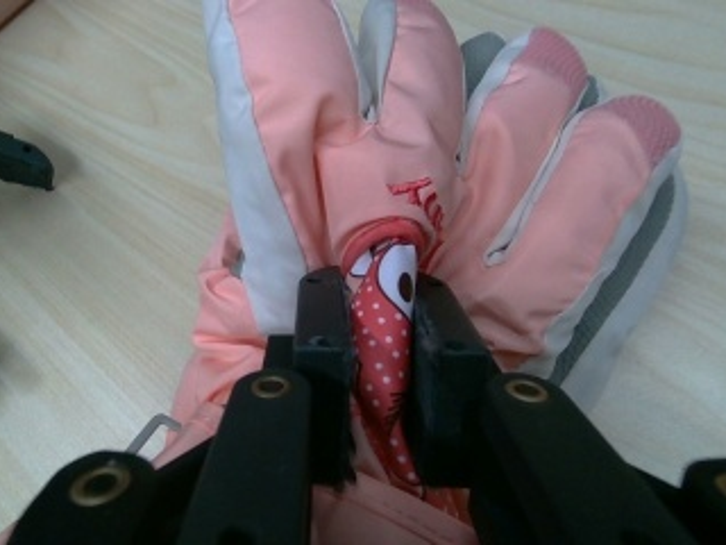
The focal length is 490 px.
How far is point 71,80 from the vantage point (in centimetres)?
22.8

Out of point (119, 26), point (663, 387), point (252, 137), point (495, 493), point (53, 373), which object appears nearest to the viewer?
point (495, 493)

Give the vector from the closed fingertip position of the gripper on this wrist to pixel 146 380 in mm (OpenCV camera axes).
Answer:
(-74, 31, 54)

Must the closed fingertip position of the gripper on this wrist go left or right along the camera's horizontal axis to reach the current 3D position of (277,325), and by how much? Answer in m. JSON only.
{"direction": "left", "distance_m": 0.018}

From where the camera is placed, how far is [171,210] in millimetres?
191

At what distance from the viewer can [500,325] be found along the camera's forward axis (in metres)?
0.10

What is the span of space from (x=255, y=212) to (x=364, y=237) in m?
0.03

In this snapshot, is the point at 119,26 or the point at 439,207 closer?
the point at 439,207

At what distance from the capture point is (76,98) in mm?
222

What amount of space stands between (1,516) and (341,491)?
0.496 ft

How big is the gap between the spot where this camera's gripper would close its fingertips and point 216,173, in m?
0.11

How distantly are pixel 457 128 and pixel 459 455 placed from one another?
0.06 meters

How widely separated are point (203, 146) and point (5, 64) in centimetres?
13.8

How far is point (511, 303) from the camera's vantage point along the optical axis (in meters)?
0.10

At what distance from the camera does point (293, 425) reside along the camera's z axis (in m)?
0.06

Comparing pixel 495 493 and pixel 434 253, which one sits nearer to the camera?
pixel 495 493

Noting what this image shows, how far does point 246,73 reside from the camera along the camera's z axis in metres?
0.10

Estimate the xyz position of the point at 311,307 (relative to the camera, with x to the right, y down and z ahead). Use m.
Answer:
(-0.009, 0.006, 0.085)

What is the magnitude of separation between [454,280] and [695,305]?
0.09 metres

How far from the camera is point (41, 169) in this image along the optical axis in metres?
0.19

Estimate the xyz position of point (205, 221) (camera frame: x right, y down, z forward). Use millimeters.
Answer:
(-61, -20, 187)

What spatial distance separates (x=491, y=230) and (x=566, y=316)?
0.02 m

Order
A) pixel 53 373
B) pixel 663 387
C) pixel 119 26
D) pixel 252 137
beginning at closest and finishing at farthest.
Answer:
pixel 252 137, pixel 663 387, pixel 53 373, pixel 119 26

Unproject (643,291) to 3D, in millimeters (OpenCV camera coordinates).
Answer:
(75, 5, 140)

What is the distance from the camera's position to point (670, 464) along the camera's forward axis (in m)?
0.14

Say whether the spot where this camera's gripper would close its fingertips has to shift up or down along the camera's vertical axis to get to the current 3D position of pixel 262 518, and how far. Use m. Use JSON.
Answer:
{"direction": "down", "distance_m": 0.017}

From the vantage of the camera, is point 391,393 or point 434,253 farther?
point 434,253
